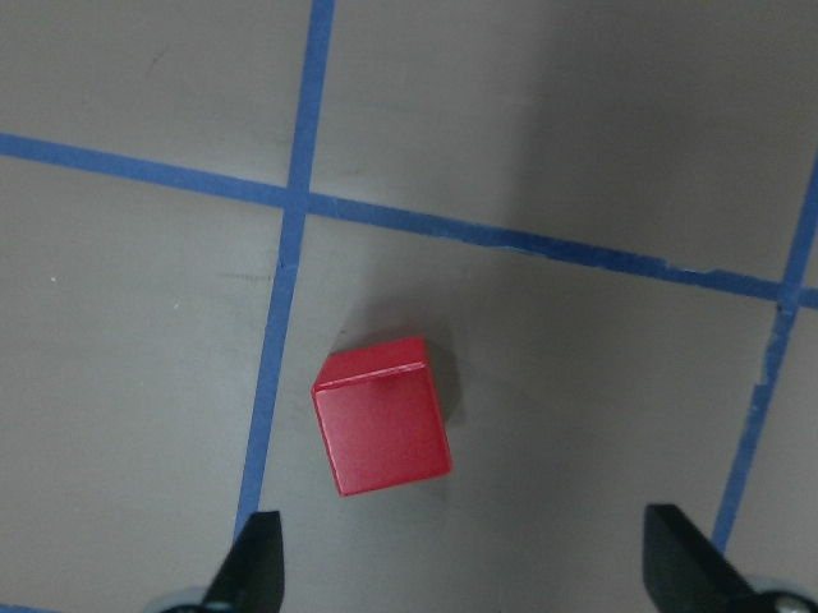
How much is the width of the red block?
A grasp on the red block requires a jaw opening of about 1.8 inches.

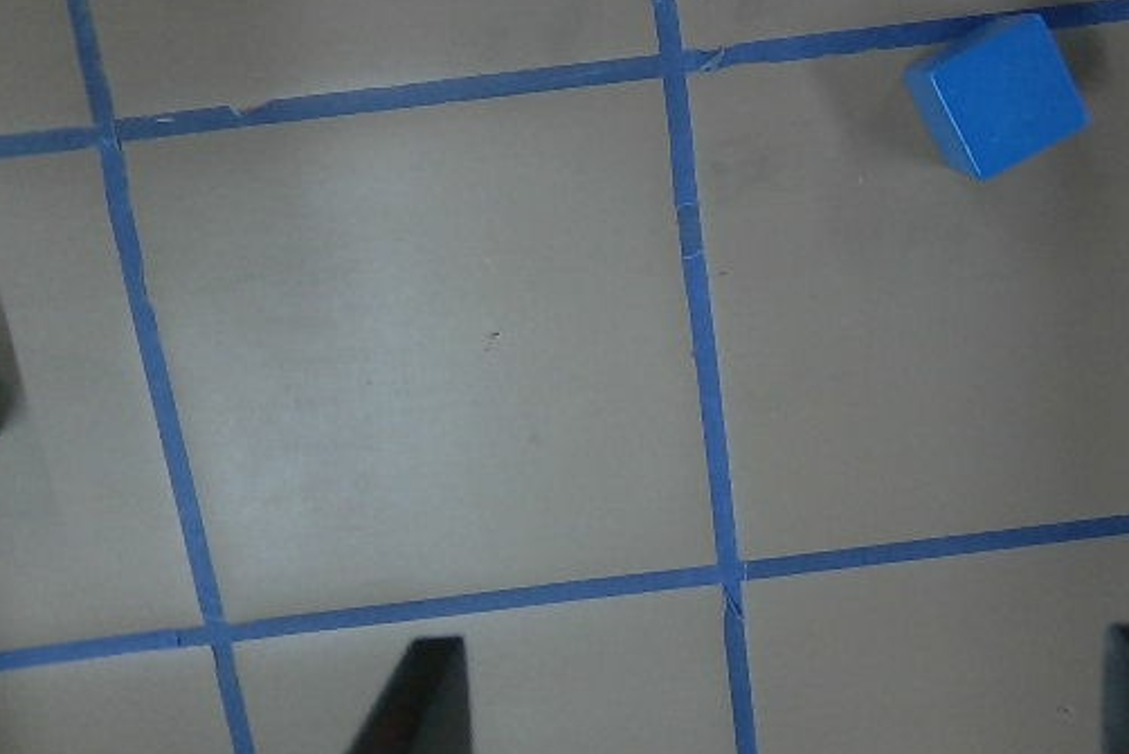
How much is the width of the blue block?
A grasp on the blue block requires a jaw opening of about 2.3 inches.

